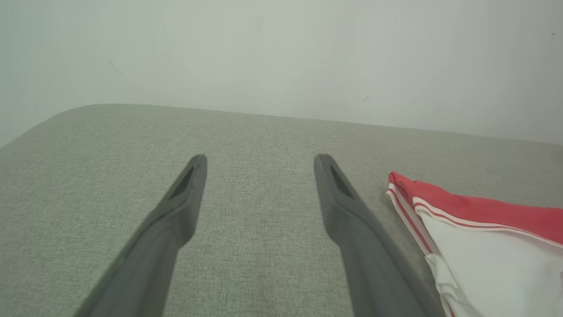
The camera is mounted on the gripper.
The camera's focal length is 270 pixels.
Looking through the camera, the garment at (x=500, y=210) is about 28.1 centimetres away.
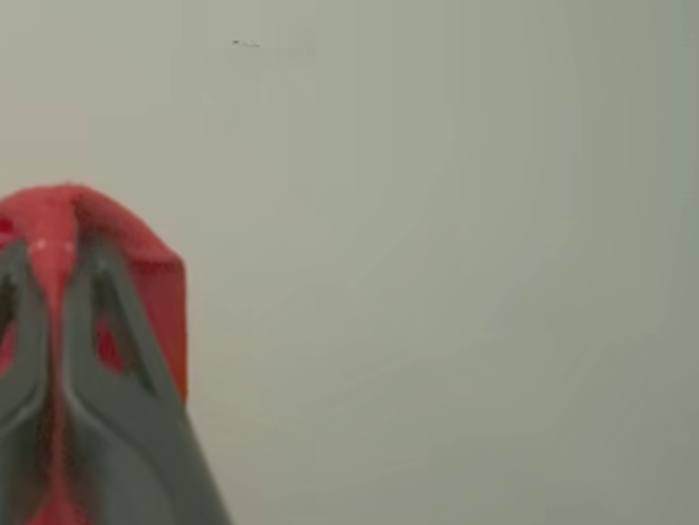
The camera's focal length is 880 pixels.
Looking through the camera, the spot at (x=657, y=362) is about 31.4 centimetres away.
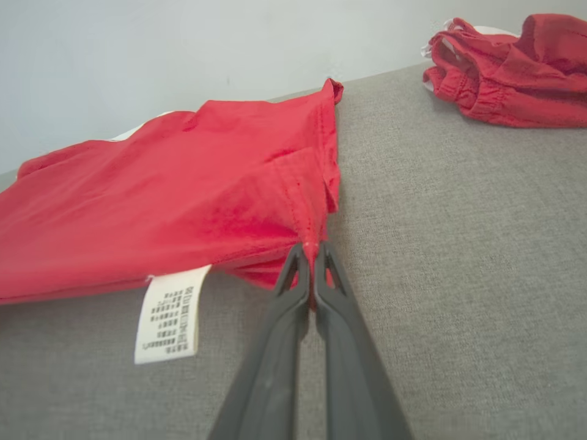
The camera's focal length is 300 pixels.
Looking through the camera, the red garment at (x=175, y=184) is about 26.3 centimetres away.
